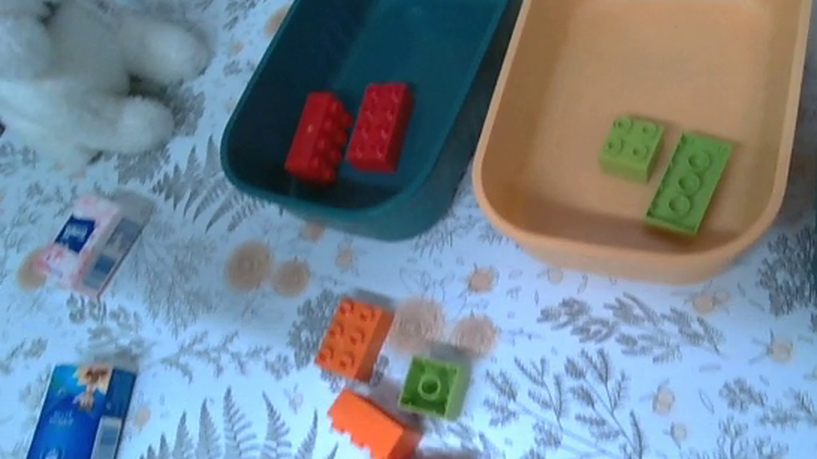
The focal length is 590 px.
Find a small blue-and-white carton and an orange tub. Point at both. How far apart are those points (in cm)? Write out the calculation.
Small blue-and-white carton: at (81, 417), depth ≈ 39.4 cm
Orange tub: at (657, 53), depth ≈ 40.1 cm
Difference in the image plane ≈ 46.8 cm
Depth difference = 40.1 - 39.4 = 0.7 cm
Straight-line distance = √(difference in the image plane² + depth difference²) = √(46.8² + 0.7²) = 46.8 cm
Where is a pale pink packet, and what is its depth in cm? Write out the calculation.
Position in the image: (99, 244)
Edge pixels: (66, 220), (121, 259)
Span in the image = √((121 - 66)² + (259 - 220)²) = 67 px
Real span ≈ 5.2 cm
Depth = focal length · real span / span in the image = 590 · 5.2 / 67 = 45.8 cm
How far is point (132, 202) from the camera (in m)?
0.493
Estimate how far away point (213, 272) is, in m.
0.443
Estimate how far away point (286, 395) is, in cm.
39.1
